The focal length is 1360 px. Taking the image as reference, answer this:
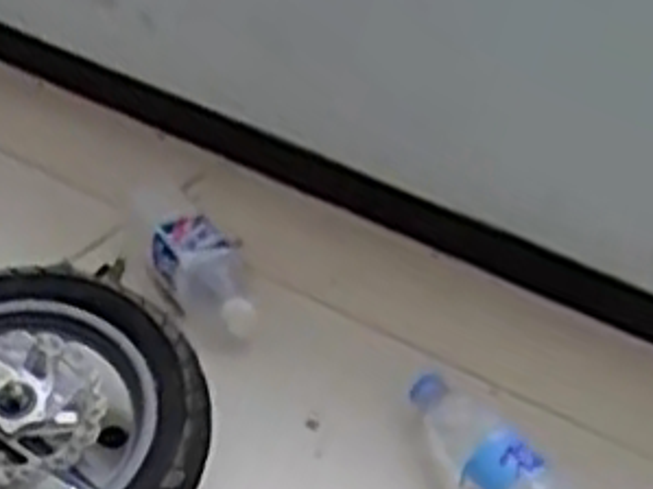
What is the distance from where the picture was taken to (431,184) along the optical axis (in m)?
1.206

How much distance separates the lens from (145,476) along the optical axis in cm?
99.2

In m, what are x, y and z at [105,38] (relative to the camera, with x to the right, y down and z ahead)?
(-0.225, -0.210, 1.382)

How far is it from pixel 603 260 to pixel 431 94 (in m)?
0.225

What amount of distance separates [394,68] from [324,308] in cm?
25.0

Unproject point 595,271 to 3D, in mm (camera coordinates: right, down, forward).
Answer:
(235, 24, 1196)

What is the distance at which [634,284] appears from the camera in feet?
3.850

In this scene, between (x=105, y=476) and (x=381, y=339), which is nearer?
(x=105, y=476)

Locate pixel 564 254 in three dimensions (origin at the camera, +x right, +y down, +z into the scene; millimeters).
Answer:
(209, 9, 1201)

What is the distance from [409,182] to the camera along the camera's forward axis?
122.5 cm

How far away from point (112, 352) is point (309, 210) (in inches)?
12.80

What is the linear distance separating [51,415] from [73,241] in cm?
31.5

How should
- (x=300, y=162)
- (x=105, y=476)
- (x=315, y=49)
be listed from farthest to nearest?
(x=300, y=162), (x=315, y=49), (x=105, y=476)

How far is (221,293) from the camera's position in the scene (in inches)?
46.19

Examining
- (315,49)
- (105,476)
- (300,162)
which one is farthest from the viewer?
(300,162)

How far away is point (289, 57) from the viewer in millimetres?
1176

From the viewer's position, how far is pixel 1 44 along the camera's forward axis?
138.4 centimetres

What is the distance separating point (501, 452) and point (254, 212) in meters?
0.382

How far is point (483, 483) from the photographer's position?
1049mm

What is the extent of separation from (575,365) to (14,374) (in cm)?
45.9

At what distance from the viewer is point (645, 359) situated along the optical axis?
3.791 feet

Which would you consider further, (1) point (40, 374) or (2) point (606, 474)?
(2) point (606, 474)
